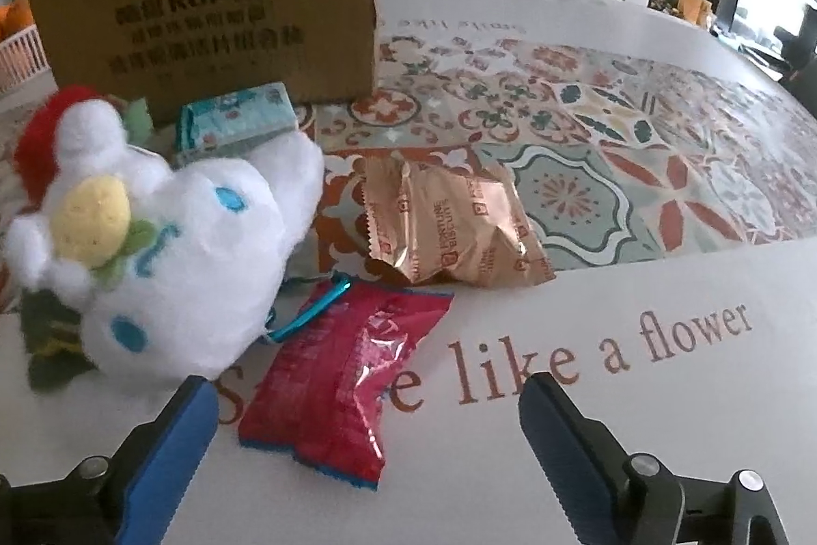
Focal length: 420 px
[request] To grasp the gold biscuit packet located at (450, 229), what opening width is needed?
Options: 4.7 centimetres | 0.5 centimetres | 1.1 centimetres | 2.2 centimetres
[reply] 4.7 centimetres
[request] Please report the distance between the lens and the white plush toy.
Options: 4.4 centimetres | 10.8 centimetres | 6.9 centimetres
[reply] 10.8 centimetres
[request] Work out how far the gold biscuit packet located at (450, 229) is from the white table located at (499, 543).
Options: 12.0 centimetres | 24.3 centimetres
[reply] 12.0 centimetres
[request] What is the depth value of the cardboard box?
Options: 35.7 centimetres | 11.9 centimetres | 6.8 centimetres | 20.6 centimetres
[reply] 20.6 centimetres
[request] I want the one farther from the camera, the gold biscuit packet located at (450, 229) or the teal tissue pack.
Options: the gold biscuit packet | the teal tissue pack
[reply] the teal tissue pack
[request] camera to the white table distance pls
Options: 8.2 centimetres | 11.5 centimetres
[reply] 11.5 centimetres
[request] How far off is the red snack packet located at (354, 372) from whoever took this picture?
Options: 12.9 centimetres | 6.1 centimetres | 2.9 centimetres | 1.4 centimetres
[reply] 12.9 centimetres
